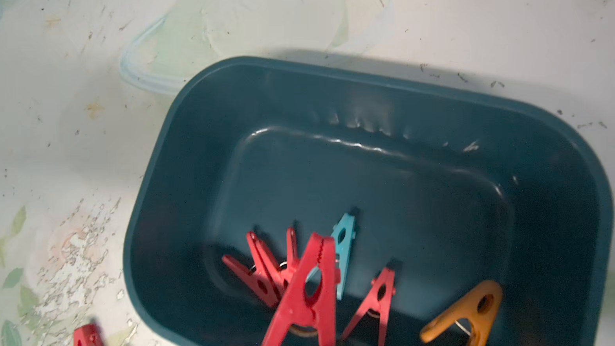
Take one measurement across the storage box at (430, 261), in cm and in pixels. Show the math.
Real span: about 24.8 cm
Opposite edges: (135, 205), (602, 295)
Apparent span = sqrt((602 - 135)^2 + (295 - 205)^2) = 476 px
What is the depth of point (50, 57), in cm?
30.5
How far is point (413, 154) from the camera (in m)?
0.201
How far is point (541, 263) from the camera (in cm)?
15.0
